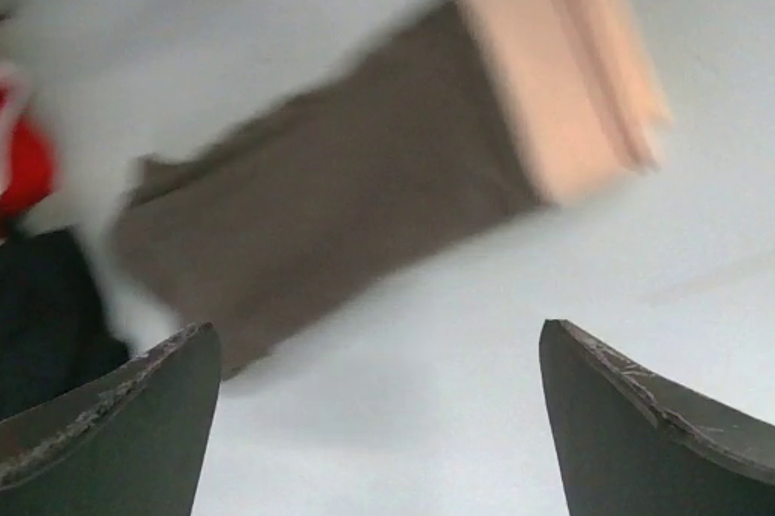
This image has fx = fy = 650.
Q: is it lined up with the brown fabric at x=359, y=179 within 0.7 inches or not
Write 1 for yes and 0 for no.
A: 0
